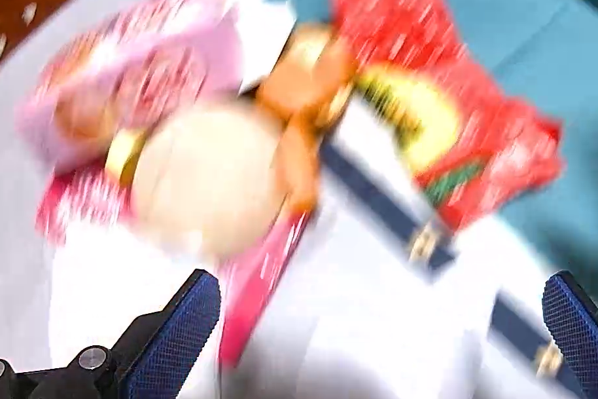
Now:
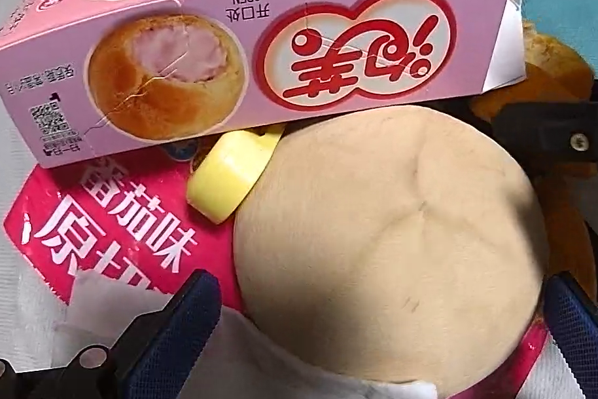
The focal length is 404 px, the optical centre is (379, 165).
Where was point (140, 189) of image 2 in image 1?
[99, 181]
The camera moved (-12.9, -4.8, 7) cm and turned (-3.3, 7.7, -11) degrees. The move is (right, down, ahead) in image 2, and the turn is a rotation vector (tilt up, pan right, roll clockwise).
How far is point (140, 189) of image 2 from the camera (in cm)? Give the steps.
Same point in image 1: (99, 181)
Lens distortion: too large to triangulate
Depth: about 12.7 cm
